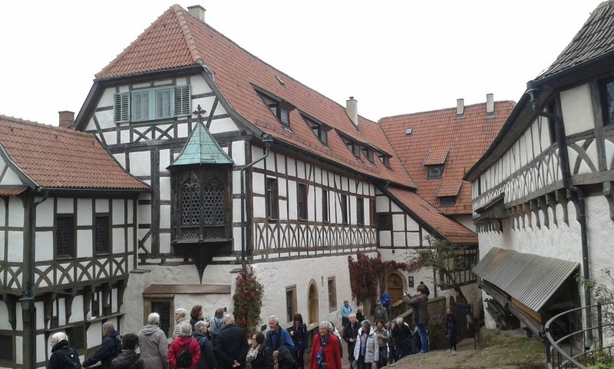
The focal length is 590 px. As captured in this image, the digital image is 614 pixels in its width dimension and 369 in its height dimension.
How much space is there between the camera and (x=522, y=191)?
15078 millimetres

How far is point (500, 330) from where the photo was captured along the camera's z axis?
16484mm

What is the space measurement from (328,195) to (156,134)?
778 cm

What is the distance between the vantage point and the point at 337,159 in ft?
78.0

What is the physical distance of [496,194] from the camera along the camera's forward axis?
67.1ft

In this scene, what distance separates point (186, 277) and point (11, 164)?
222 inches

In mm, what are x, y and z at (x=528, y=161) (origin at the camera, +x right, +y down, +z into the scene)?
(5364, -567, 14305)

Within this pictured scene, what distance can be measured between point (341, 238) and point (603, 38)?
15.9 meters

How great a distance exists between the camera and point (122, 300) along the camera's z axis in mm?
17547

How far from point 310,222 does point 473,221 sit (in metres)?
12.4

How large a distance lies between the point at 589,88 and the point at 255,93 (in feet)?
41.2

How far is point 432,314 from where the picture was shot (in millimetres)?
21734

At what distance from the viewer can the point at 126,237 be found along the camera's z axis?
17.6 metres

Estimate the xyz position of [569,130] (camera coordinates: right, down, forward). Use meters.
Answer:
(4.64, -0.96, 10.45)

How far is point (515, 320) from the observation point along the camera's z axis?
1652 centimetres

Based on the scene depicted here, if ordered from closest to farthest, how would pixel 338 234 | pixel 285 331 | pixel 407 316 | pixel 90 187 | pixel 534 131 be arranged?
pixel 285 331
pixel 534 131
pixel 90 187
pixel 407 316
pixel 338 234

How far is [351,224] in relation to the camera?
2589cm

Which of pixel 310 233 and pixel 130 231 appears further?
pixel 310 233

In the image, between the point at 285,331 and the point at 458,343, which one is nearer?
the point at 285,331

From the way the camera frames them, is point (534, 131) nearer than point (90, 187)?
Yes

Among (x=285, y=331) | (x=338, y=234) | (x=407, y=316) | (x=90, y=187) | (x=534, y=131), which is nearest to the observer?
(x=285, y=331)

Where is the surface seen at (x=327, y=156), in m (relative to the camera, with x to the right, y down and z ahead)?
(0.77, -1.06, 22.38)

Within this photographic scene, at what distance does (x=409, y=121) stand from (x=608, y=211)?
29.6 metres
